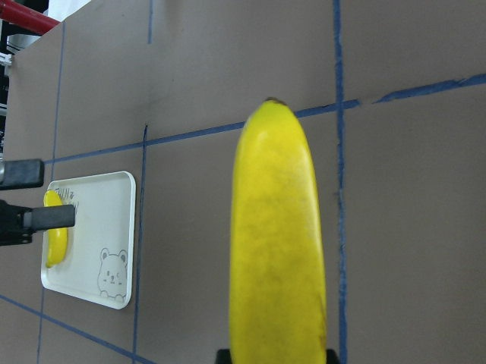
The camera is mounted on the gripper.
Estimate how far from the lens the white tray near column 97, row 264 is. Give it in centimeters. Close to 74.7 centimeters.
